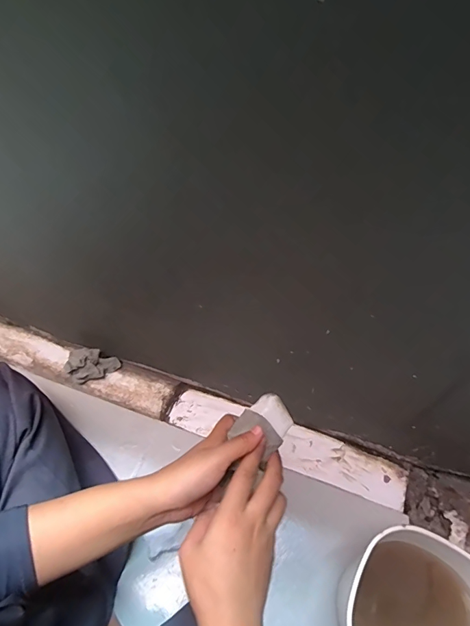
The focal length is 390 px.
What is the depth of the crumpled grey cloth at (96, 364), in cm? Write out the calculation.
Endpoints: (64, 372), (116, 357)
Real size: about 8.7 cm
Apparent size = sqrt((116 - 64)^2 + (372 - 357)^2) = 54 px
Distance from the camera = focal length * real size / apparent size = 390 * 8.7 / 54 = 62.8 cm
